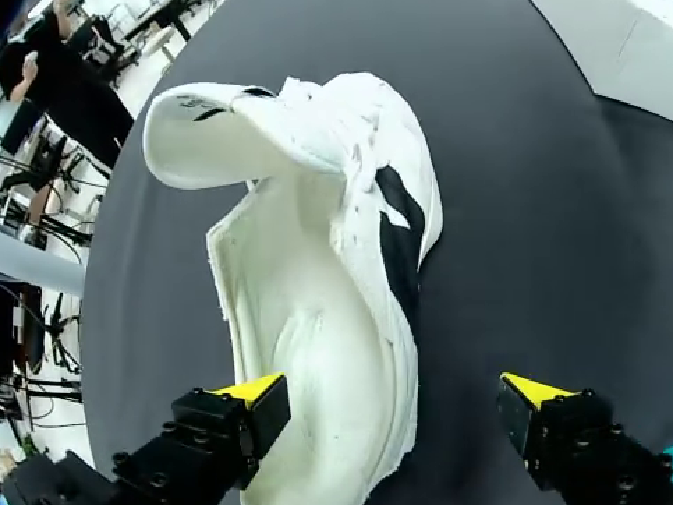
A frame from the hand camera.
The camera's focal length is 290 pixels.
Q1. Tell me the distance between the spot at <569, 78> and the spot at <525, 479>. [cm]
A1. 40.8 cm

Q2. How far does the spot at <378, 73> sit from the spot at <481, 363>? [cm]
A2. 29.0 cm

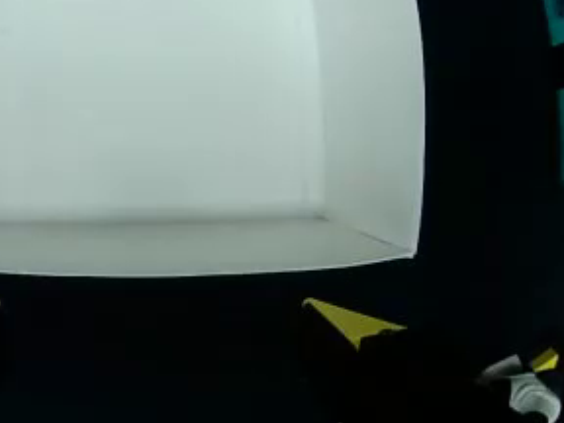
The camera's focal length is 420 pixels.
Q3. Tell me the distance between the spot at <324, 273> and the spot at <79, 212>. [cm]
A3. 23.0 cm

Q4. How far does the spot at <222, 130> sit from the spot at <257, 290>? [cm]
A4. 14.7 cm

